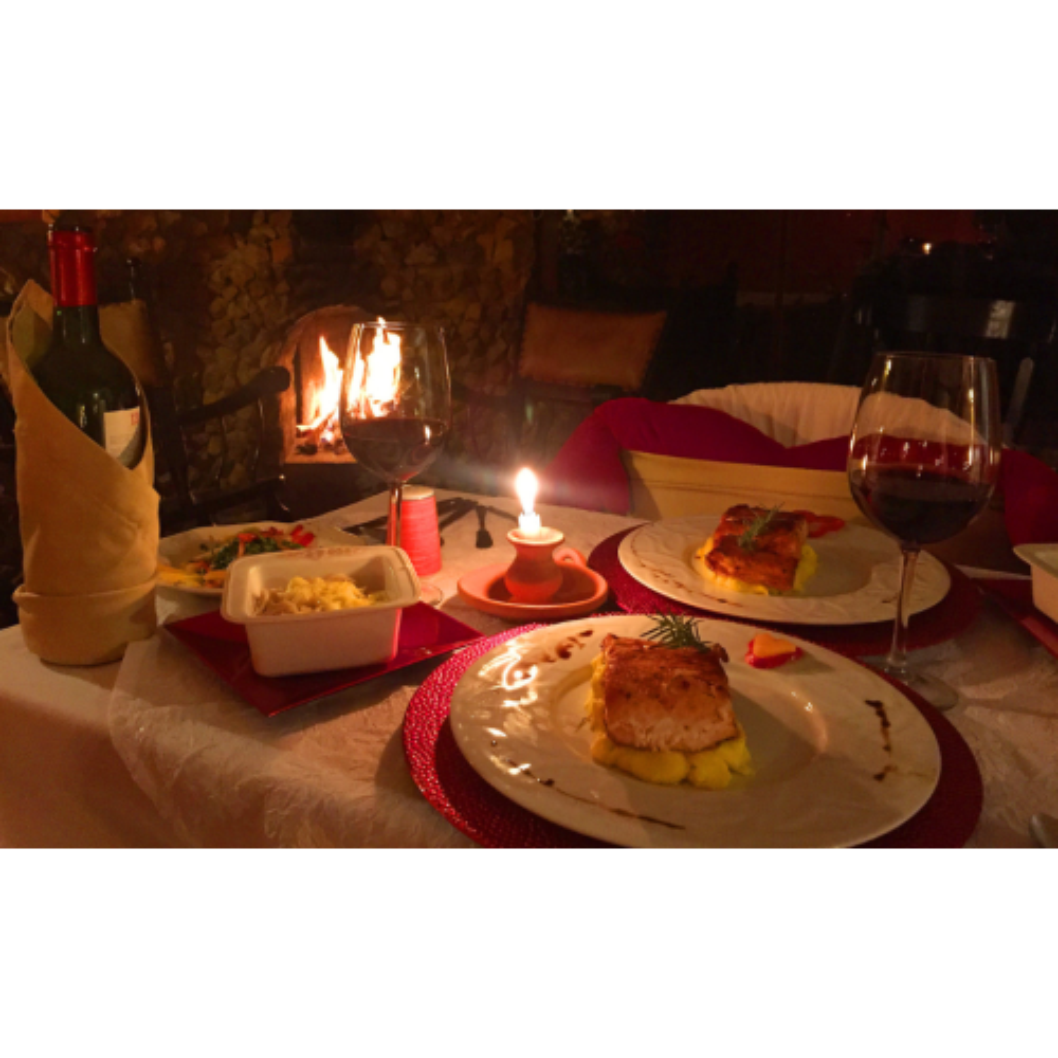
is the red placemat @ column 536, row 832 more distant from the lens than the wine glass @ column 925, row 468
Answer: No
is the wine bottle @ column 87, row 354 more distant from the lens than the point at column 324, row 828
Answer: Yes
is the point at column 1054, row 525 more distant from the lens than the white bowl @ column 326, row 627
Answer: Yes
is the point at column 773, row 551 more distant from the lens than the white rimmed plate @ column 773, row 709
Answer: Yes
